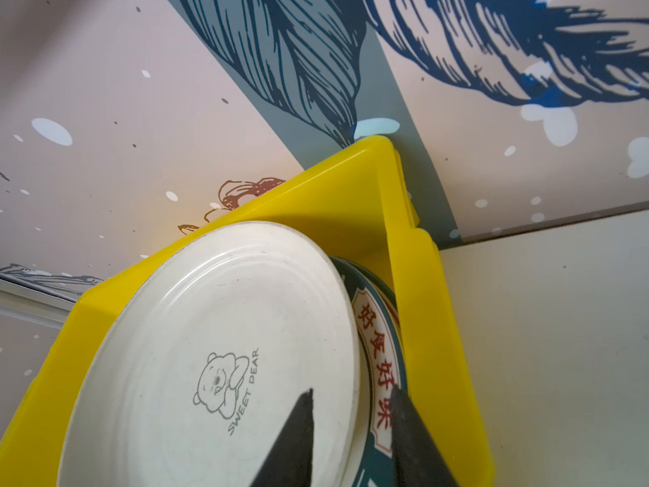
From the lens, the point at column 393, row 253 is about 12.9 cm away.
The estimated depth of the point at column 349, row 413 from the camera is 12.6 cm.
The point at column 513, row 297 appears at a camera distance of 17.7 cm.
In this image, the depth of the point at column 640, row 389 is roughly 12.6 cm.
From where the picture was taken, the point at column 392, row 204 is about 14.6 cm away.
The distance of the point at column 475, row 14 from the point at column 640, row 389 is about 18.5 cm.
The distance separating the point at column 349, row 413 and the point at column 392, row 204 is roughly 9.3 cm.
